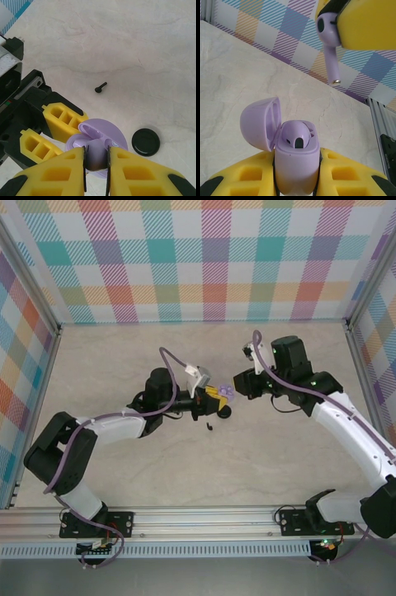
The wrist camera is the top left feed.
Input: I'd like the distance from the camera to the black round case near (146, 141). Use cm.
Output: Approx. 29.9 cm.
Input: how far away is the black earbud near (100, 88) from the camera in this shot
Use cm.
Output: Approx. 38.5 cm.
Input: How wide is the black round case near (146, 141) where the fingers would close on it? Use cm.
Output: Approx. 4.8 cm.
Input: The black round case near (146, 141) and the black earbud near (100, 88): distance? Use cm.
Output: Approx. 15.1 cm.
